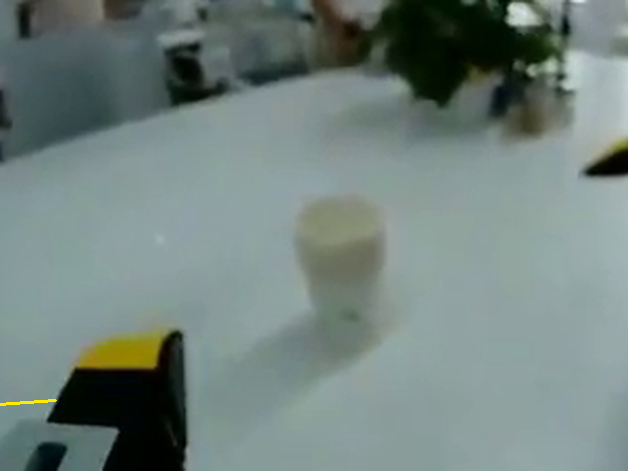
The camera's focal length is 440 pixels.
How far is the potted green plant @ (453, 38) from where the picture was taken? 67.0 centimetres
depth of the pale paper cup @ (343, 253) 31.1 centimetres
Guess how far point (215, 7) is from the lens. 227.9 centimetres
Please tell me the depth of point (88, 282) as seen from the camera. 47.5 centimetres
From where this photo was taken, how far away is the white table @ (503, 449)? 26.3 centimetres
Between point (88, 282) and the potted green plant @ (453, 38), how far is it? 66.6 centimetres
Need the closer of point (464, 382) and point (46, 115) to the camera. point (464, 382)
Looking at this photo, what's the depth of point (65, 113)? 92.9 centimetres
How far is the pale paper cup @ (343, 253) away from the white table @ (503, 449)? 17.9 centimetres
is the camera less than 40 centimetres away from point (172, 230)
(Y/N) N
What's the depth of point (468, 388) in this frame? 31.4 centimetres
